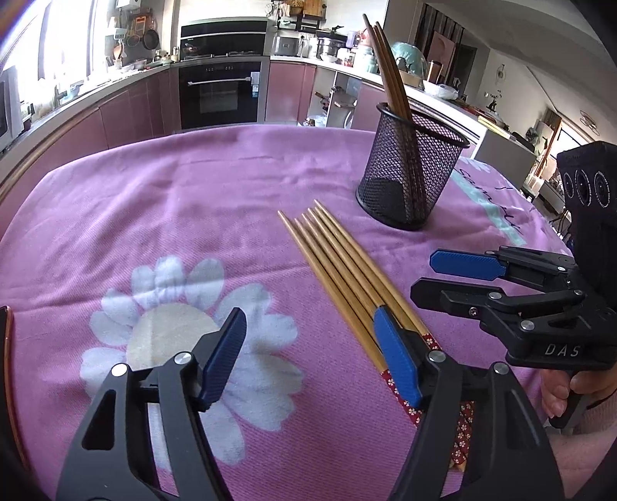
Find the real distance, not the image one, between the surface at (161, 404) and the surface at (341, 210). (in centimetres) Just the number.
19.2
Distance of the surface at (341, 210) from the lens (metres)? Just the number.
0.207
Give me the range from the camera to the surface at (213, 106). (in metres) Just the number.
1.776
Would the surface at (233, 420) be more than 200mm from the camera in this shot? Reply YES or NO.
NO
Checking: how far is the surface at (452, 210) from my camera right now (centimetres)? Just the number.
24.5
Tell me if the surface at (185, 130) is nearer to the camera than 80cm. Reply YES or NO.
NO
